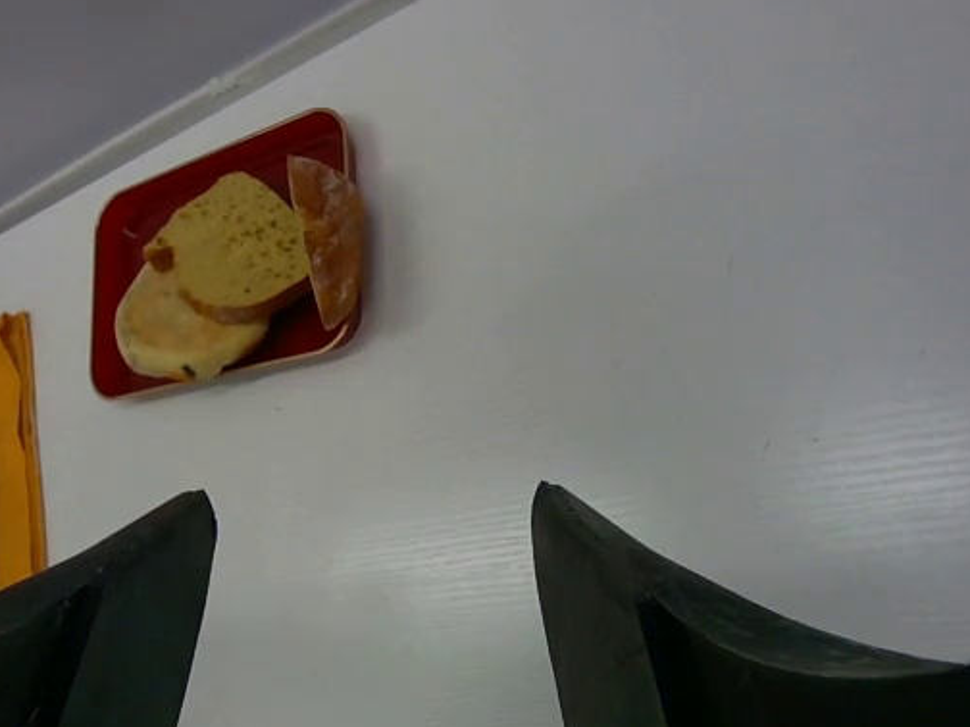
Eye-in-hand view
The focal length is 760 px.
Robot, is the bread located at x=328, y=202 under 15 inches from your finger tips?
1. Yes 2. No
1. Yes

